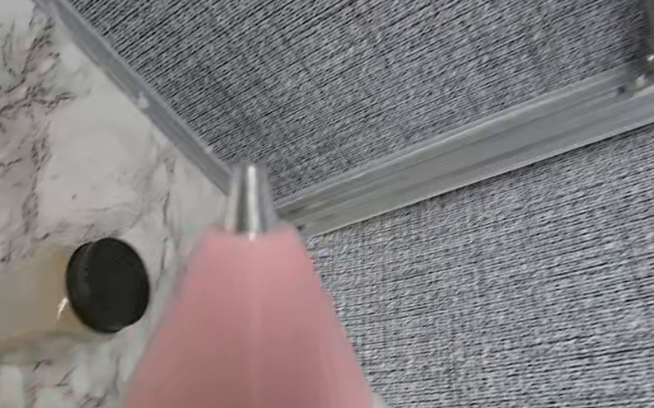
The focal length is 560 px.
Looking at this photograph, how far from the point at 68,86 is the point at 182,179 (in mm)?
131

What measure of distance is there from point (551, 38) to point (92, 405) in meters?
0.45

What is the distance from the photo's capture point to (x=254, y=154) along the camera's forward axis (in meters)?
0.58

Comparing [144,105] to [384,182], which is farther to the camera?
[384,182]

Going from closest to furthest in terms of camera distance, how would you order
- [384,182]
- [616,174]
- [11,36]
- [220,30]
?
[11,36]
[220,30]
[616,174]
[384,182]

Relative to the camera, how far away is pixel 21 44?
1.264 ft

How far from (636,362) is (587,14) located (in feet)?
0.84

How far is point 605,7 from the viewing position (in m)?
0.49

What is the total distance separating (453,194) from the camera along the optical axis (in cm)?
60.8

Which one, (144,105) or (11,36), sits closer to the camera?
(11,36)

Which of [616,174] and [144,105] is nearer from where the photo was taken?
[144,105]

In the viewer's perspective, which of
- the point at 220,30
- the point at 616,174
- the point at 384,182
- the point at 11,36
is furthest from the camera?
the point at 384,182

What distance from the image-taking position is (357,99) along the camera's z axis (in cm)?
54.2

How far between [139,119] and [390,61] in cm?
22.7

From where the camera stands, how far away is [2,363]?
283 mm

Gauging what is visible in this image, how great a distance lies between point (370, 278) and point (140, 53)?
0.31m

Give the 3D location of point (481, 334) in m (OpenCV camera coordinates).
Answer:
(0.132, 0.111, 0.514)

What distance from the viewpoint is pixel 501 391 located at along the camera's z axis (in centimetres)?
47.9

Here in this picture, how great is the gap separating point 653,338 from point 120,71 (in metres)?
0.48

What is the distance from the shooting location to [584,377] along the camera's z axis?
45.7cm

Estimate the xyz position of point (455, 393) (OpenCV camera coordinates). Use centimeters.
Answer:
(10.8, 15.7, 49.6)

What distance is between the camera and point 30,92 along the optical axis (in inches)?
14.84

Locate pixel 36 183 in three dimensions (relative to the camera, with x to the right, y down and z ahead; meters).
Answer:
(-0.201, -0.013, 0.358)
